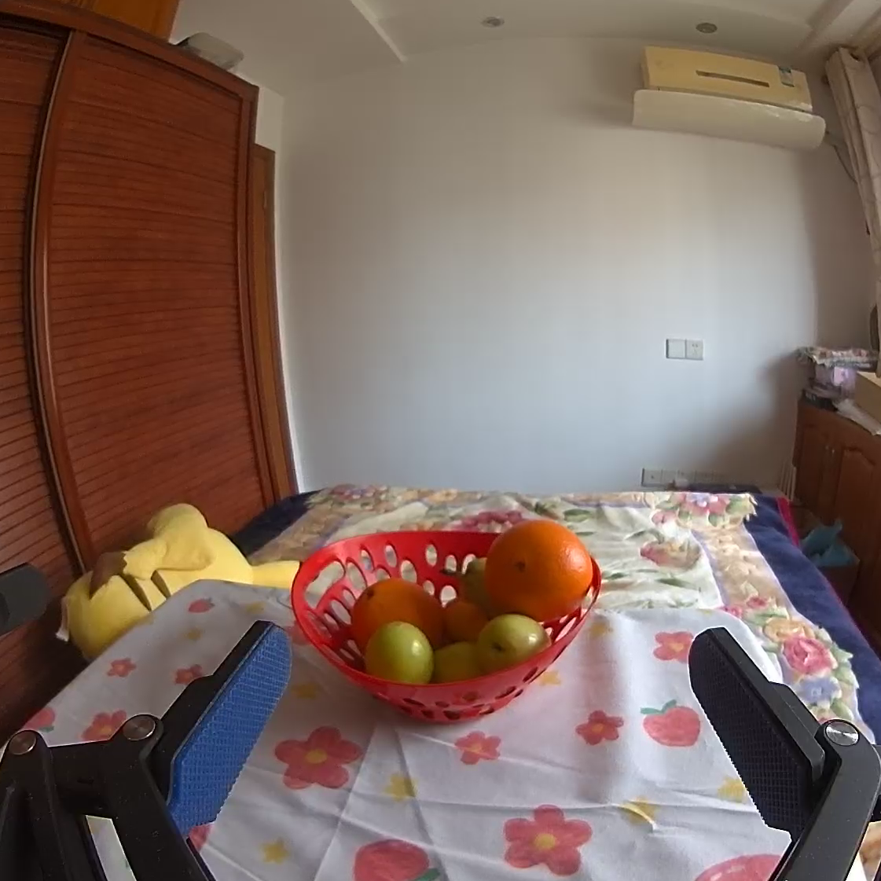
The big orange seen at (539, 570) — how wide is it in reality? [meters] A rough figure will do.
around 0.08m
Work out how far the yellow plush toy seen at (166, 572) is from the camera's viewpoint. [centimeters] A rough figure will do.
around 70cm
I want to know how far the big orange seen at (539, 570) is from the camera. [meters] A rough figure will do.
around 0.33m
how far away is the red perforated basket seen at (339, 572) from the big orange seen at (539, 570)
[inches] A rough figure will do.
around 8in
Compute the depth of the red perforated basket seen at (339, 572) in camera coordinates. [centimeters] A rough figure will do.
around 43cm
